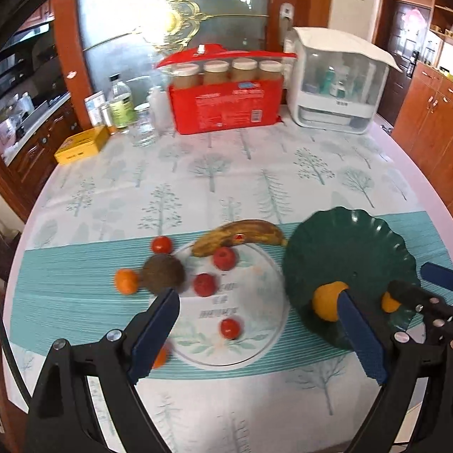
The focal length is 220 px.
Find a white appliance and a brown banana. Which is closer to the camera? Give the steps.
White appliance: pixel (338, 74), depth ≈ 43.8 cm
Brown banana: pixel (248, 231), depth ≈ 32.6 cm
Comparison: 32.6 < 43.8
Closer: brown banana
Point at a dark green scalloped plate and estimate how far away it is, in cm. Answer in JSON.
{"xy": [352, 247], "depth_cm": 34.2}
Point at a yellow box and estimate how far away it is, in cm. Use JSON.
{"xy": [84, 144], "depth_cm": 45.6}
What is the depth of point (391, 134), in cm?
188.8
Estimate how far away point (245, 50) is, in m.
0.523
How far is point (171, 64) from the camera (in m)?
0.354
